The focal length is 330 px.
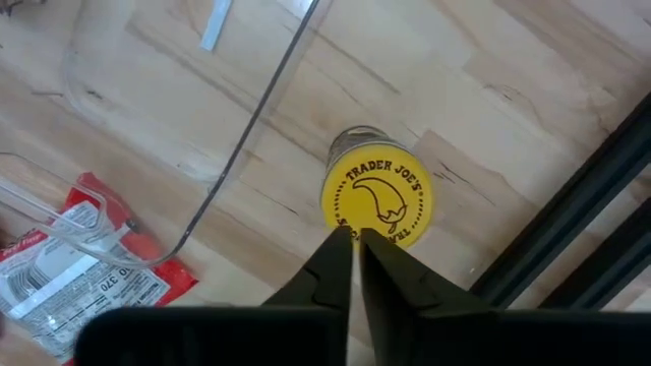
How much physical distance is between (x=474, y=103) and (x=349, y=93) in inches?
3.46

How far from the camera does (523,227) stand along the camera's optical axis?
0.251m

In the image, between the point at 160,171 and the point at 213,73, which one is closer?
the point at 213,73

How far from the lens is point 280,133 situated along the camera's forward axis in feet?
0.796

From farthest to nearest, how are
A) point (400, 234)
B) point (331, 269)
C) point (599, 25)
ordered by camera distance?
point (599, 25) → point (400, 234) → point (331, 269)

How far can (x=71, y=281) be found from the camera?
0.236m

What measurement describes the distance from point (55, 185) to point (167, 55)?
0.467ft

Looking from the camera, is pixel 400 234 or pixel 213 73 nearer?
pixel 400 234

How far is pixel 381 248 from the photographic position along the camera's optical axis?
0.280ft

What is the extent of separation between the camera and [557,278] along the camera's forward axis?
0.842 ft

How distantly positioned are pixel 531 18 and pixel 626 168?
12.0cm

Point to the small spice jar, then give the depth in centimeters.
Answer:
[374,203], 14.3 centimeters

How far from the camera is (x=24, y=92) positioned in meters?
0.244

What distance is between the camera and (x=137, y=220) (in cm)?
26.3

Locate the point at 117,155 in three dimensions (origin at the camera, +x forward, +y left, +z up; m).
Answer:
(0.253, 0.161, 0.023)

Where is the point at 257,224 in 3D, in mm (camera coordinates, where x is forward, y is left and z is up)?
(262, 54, -31)

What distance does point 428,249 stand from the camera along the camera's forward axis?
259 mm

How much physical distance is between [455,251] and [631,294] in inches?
5.38
